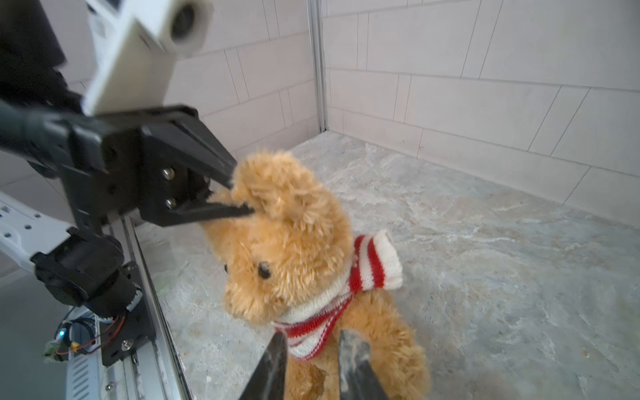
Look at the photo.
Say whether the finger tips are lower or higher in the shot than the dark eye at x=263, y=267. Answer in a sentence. In the shot, the finger tips appear lower than the dark eye at x=263, y=267.
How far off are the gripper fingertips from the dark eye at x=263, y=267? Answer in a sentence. Measured at the fingertips, my distance to the dark eye at x=263, y=267 is 5.9cm.
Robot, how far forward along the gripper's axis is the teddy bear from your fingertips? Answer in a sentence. Measured along the approach axis, the fingertips are short of the teddy bear by 4.7cm.
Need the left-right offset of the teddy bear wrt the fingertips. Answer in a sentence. Lining my fingers up with the teddy bear takes a sideways move of 0.4cm right.
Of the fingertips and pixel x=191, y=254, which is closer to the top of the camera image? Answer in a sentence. Pixel x=191, y=254 is closer to the top edge than the fingertips.
